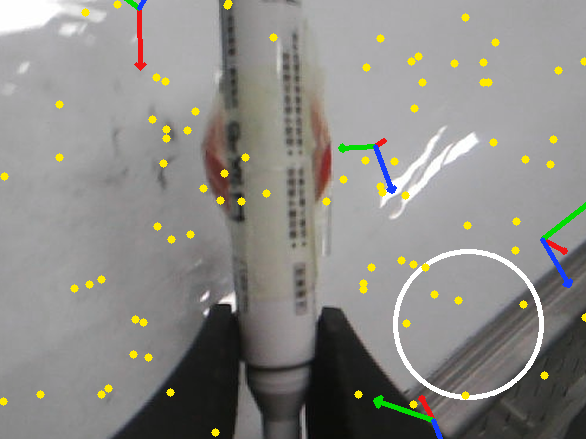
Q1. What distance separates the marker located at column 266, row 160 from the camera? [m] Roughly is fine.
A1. 0.10 m

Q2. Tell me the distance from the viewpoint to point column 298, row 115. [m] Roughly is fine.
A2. 0.10 m

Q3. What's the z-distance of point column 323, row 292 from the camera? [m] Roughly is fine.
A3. 0.18 m

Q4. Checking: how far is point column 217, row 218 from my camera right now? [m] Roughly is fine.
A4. 0.17 m

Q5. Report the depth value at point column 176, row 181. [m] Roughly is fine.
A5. 0.17 m

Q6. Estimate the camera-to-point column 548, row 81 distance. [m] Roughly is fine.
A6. 0.23 m

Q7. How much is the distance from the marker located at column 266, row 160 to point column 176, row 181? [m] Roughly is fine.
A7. 0.07 m

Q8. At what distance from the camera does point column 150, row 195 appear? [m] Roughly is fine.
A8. 0.16 m

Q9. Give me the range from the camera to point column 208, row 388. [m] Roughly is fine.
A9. 0.08 m

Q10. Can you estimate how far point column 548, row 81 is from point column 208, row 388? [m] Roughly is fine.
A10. 0.20 m

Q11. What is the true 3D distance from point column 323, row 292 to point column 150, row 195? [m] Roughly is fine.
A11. 0.06 m

